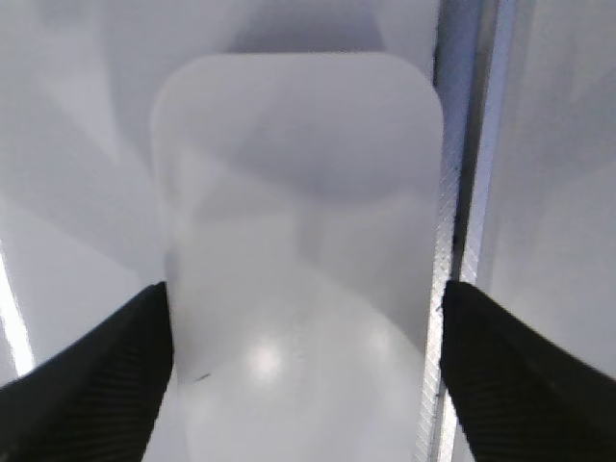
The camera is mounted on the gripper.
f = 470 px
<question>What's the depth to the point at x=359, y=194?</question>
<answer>113 mm</answer>
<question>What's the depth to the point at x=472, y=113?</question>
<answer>138 mm</answer>
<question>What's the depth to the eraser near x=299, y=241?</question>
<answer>115 mm</answer>
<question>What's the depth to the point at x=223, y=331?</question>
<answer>120 mm</answer>
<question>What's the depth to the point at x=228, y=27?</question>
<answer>123 mm</answer>
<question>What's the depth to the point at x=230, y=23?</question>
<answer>123 mm</answer>
